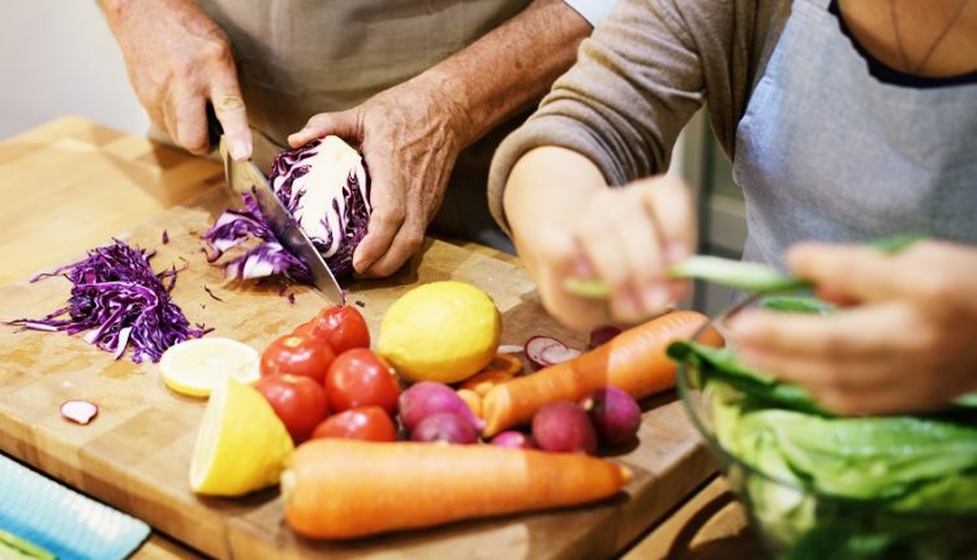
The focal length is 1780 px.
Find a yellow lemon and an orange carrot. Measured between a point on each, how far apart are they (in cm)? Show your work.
Yellow lemon: pixel (440, 332), depth ~ 107.7 cm
Orange carrot: pixel (430, 483), depth ~ 97.1 cm
Gap in the image plane ~ 7.9 cm
Depth gap = 107.7 - 97.1 = 10.6 cm
Straight-line distance = sqrt(gap in the image plane**2 + depth gap**2) = sqrt(7.9**2 + 10.6**2) = 13.2 cm
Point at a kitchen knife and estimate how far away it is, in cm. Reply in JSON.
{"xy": [275, 215], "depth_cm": 129.1}
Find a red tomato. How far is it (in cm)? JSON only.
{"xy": [358, 425], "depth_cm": 100.5}
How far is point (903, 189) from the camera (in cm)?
105.2
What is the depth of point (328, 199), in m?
1.254
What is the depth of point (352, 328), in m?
1.108
